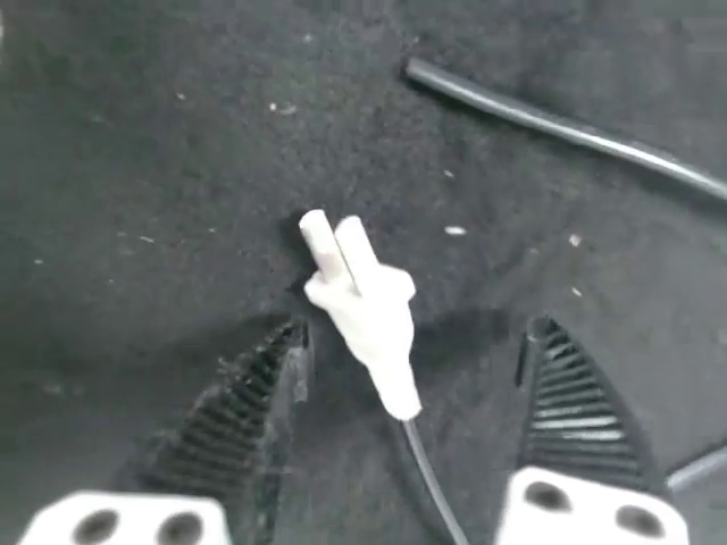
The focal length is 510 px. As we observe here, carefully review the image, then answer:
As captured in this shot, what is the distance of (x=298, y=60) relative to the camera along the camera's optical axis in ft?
0.33

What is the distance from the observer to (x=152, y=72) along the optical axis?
0.10 meters

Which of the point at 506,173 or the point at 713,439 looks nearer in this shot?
the point at 506,173

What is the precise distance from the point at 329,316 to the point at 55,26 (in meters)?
0.08

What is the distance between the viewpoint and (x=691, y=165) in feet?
0.38

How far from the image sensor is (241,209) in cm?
11.1

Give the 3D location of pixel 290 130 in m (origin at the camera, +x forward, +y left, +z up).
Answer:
(0.105, 0.014, 0.028)

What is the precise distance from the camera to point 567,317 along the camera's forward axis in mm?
130

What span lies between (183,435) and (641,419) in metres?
0.12

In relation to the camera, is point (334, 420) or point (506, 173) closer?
point (506, 173)

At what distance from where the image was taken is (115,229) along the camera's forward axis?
0.11 m

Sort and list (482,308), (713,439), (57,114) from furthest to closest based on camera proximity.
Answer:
(713,439) → (482,308) → (57,114)

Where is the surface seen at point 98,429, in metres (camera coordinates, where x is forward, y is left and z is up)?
(0.131, 0.066, -0.042)

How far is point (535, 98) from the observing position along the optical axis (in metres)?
0.11

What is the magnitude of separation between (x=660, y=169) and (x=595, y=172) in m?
0.01

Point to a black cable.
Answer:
(557, 131)

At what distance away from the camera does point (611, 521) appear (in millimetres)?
72

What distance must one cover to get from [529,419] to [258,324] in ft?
0.21

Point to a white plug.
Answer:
[361, 298]
